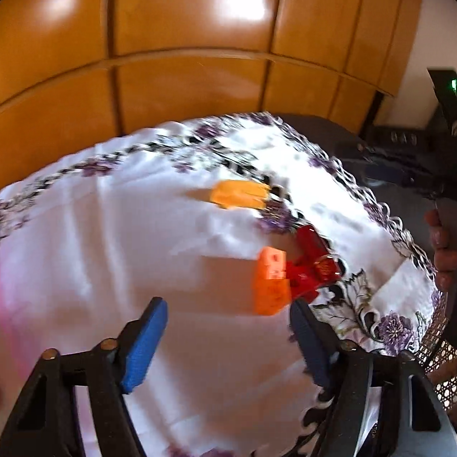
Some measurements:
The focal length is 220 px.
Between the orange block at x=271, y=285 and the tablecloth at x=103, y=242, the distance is 7 inches.
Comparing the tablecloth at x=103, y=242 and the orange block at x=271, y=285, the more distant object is the tablecloth.
